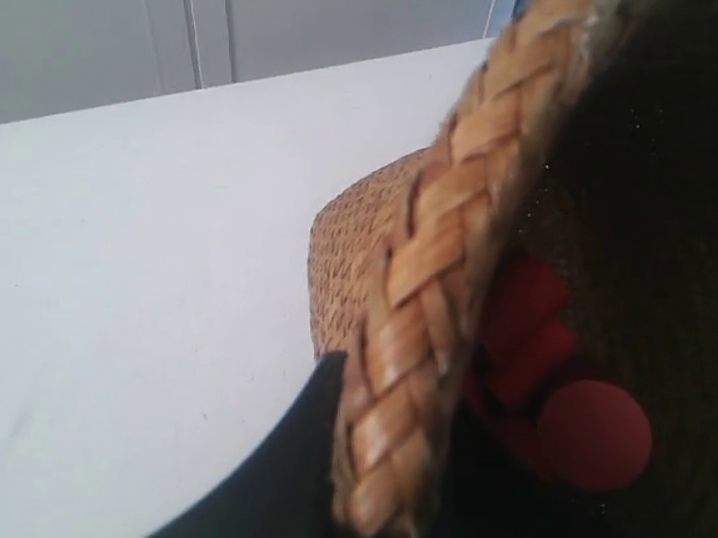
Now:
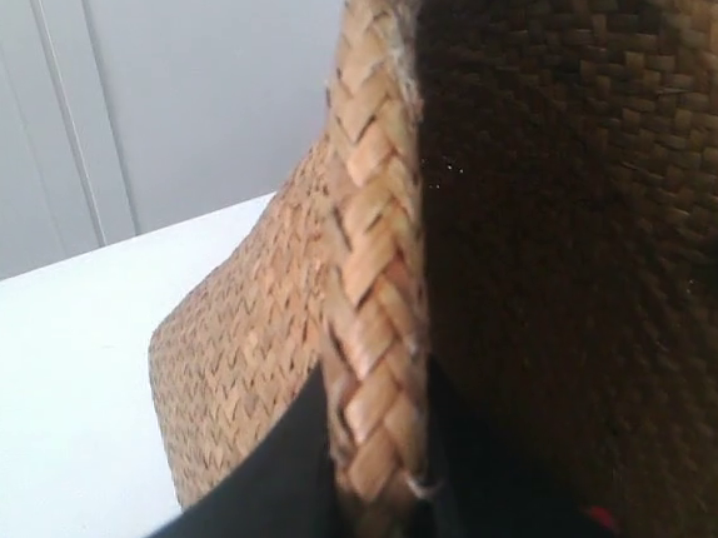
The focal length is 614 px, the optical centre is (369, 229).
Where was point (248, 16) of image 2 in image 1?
out of view
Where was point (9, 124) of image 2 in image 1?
out of view
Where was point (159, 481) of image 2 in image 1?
[295, 327]
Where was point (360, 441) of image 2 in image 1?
moved
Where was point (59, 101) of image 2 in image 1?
out of view
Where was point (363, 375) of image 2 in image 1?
moved
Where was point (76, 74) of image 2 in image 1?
out of view
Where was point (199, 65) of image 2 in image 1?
out of view
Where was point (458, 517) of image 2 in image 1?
on the gripper
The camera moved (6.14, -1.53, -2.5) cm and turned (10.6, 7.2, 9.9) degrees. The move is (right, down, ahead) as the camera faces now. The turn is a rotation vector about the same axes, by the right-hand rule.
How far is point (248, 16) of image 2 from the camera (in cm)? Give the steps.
Match in image 1: out of view, so can't triangulate
Depth by eye ≈ 61.0 cm
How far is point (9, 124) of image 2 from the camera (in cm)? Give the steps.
Match in image 1: out of view, so can't triangulate
Depth by eye ≈ 54.5 cm
